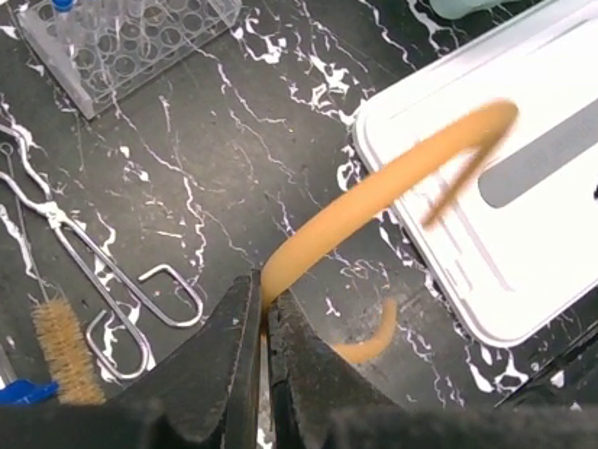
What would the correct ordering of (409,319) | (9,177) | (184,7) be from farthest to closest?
(409,319) > (184,7) > (9,177)

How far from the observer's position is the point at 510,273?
1.576 ft

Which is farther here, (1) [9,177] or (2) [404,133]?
(2) [404,133]

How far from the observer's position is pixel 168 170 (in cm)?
44.0

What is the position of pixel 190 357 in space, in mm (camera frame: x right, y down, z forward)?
(-16, 20, 93)

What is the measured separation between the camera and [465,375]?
47.6cm

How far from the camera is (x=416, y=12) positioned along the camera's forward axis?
0.51 m

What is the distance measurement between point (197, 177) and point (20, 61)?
5.76 inches

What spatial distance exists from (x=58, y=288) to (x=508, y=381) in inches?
13.23

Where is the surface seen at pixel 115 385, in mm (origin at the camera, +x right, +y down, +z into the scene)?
(-122, 106, 410)

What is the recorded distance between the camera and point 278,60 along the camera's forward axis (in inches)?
18.60

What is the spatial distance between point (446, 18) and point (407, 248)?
19.1cm

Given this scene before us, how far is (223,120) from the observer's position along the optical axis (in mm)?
455

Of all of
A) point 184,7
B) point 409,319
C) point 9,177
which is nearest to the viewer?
point 9,177

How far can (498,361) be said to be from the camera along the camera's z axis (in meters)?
0.48

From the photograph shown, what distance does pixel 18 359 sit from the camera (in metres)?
0.40

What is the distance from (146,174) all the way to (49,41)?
0.11m

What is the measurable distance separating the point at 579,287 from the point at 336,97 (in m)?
0.24

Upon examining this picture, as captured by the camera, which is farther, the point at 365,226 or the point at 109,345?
the point at 365,226

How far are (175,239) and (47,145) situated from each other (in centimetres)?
10.9

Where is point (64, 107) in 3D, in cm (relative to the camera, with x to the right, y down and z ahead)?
(-16.4, -8.1, 42.7)

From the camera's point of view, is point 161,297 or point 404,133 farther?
point 404,133

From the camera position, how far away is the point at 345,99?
0.48 m
